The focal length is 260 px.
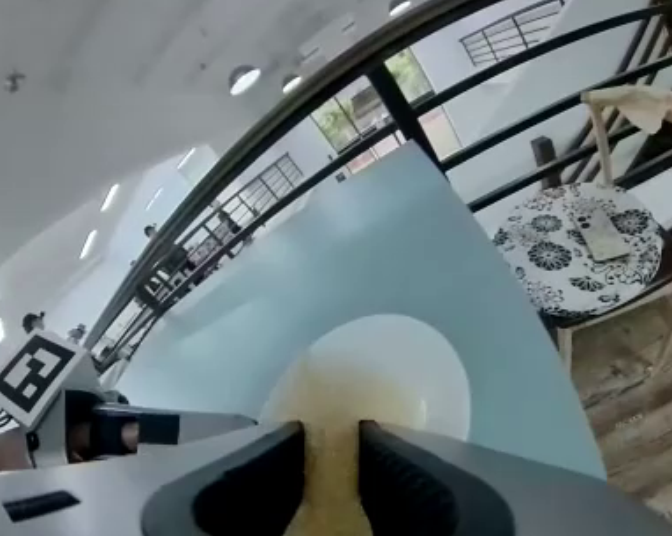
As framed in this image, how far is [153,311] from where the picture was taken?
1.252 metres

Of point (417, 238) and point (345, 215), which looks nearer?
point (417, 238)

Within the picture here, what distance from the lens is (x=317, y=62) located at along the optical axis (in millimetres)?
5103

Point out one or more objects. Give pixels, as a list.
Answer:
- yellowish sponge (326,515)

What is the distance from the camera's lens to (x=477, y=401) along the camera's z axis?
124 mm

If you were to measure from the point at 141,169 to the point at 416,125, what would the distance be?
4008 mm

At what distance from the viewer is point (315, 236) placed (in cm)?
50.4

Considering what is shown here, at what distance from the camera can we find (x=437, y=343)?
0.155 meters

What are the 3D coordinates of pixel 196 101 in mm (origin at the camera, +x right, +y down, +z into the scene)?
(-2232, -2750, 3738)

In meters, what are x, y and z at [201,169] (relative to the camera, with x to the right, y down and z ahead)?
(-2.727, -2.054, 5.041)

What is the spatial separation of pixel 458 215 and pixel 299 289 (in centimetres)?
22.2

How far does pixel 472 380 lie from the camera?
0.133 metres

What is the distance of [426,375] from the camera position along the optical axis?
0.144m

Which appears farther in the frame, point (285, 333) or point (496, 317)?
point (285, 333)

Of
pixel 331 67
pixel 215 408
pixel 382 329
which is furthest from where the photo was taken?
pixel 331 67

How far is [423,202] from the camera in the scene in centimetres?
33.1

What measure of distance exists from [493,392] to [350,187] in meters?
0.557

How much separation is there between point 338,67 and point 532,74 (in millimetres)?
2102
